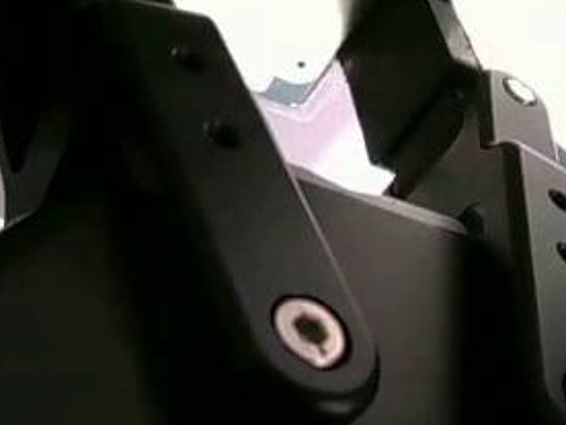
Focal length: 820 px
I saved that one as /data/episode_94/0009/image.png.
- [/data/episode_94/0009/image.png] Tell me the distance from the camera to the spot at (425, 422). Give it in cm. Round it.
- Roughly 8 cm from the viewpoint.
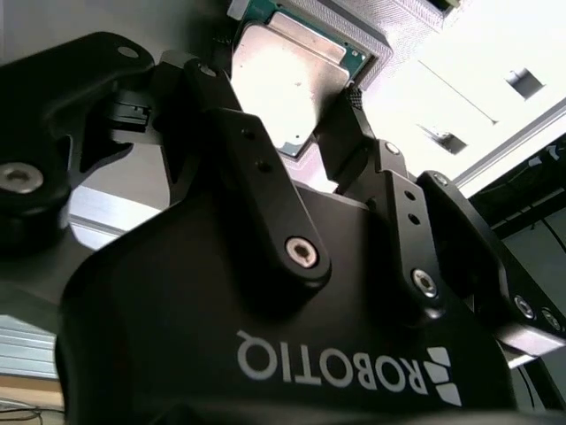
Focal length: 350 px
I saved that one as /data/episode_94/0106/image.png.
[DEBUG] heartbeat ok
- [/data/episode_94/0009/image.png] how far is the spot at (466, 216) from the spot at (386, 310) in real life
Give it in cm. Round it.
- 3 cm or so.
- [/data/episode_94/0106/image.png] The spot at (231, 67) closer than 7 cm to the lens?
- no
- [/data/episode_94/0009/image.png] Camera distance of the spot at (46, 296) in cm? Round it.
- 7 cm or so.
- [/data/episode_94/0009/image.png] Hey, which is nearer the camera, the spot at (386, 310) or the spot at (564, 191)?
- Going with the spot at (386, 310).
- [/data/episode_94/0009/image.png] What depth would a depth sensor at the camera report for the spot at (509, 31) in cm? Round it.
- I'd say 18 cm.
